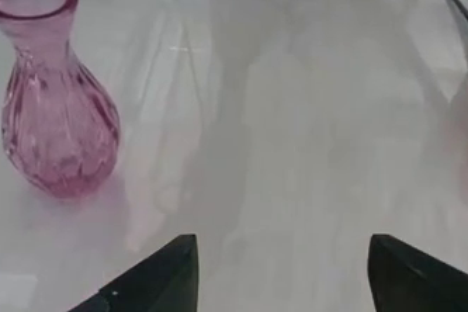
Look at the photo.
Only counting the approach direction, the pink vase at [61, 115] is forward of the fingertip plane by 11.9cm.
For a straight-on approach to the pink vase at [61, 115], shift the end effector 9.8cm to the left and 0.9cm up.
